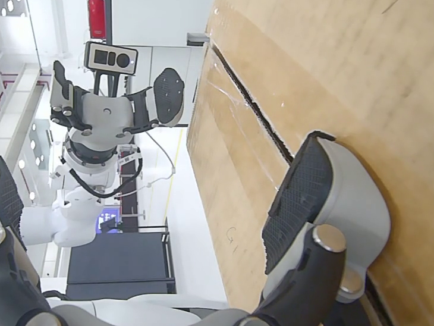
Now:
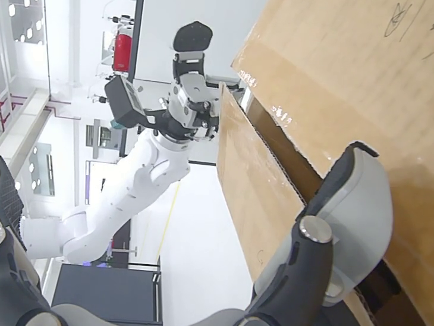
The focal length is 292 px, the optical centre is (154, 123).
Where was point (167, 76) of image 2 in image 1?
[149, 38]
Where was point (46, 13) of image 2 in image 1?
out of view
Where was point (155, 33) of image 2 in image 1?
out of view
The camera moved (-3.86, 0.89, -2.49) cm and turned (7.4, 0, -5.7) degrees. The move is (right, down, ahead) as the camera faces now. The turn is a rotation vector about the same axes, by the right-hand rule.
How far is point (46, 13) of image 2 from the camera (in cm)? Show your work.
In image 1: out of view, so can't triangulate
Depth ~ 575.5 cm
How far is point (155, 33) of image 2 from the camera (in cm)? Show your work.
In image 1: out of view, so can't triangulate
Depth ~ 85.7 cm
